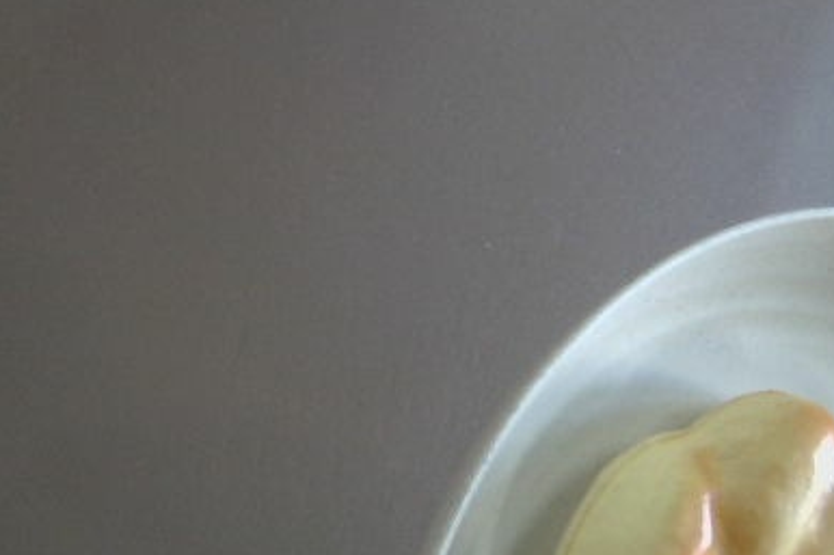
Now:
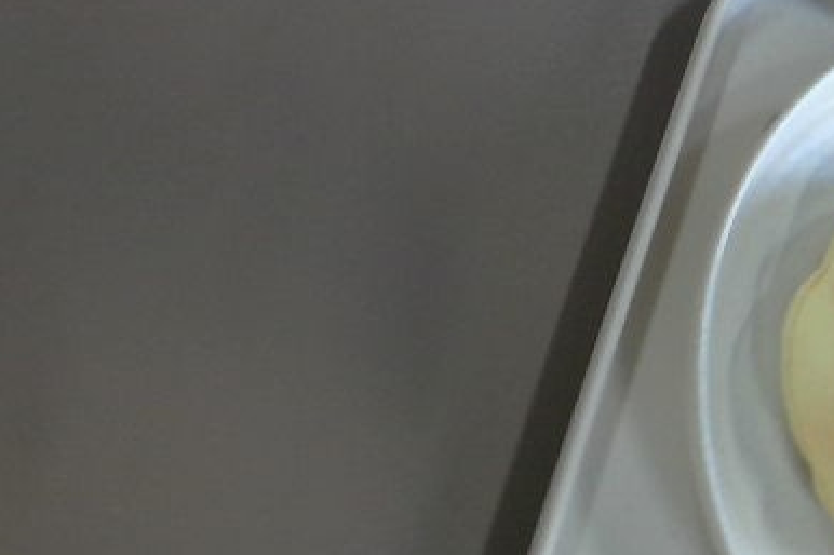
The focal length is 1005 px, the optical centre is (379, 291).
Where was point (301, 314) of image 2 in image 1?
out of view
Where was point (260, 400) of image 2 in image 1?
out of view
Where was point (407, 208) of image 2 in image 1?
out of view
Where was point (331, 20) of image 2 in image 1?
out of view
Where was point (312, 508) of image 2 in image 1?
out of view
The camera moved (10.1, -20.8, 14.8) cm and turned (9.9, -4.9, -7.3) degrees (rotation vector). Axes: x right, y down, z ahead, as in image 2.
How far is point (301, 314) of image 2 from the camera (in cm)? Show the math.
Same point in image 1: out of view, so can't triangulate
Depth by eye ≈ 21.9 cm
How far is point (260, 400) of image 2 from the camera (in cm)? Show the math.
Same point in image 1: out of view, so can't triangulate
Depth by eye ≈ 21.4 cm
